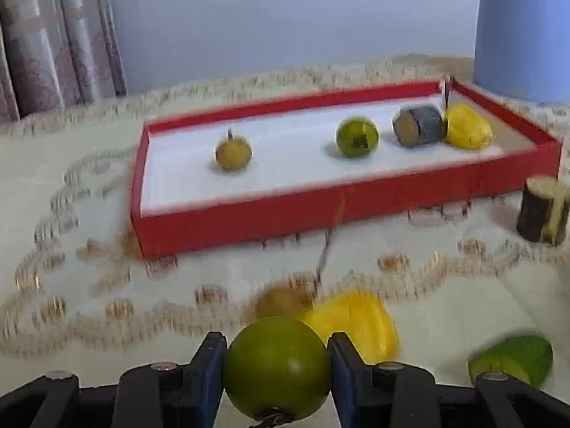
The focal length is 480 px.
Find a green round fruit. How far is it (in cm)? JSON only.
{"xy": [356, 134], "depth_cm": 37.6}
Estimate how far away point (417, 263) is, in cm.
27.0
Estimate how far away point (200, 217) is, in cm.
28.2
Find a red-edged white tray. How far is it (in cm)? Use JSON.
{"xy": [183, 180], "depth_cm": 38.5}
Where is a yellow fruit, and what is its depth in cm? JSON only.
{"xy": [470, 131], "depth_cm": 38.3}
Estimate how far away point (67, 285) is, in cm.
28.0
